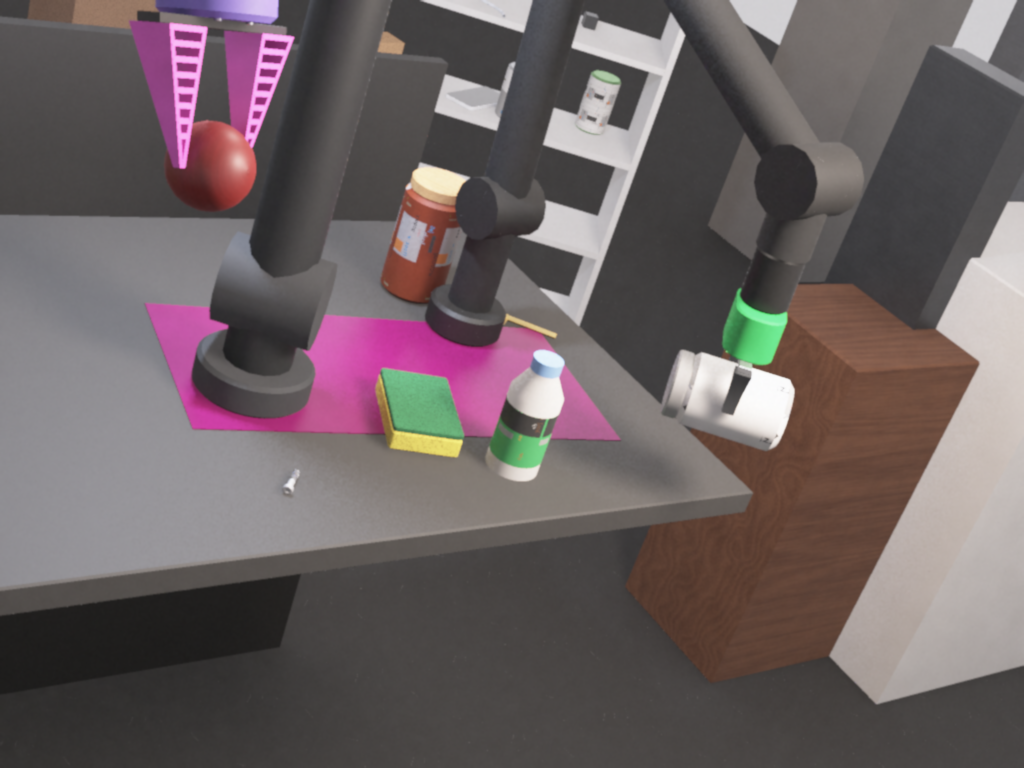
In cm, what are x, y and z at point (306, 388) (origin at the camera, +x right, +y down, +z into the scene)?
(-19.7, 0.4, 144.0)

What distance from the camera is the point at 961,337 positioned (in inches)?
105.16

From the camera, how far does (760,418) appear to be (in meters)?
1.416

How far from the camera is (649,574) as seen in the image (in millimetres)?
2895

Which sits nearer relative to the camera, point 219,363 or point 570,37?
point 219,363

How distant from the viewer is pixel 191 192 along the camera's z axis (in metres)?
0.927

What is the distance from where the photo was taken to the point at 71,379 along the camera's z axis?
1389 mm

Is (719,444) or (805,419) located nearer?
(805,419)

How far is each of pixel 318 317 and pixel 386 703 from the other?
1.213 m

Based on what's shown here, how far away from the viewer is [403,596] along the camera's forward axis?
272.8cm

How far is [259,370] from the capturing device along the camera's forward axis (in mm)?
1420

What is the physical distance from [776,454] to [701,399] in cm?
122.9

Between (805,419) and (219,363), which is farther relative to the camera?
(805,419)

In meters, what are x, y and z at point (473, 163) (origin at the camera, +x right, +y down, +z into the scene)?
(-0.120, -0.688, 4.699)

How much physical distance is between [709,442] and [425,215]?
1.201 metres

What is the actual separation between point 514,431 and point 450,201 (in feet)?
1.120

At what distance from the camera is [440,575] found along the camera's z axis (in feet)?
9.237
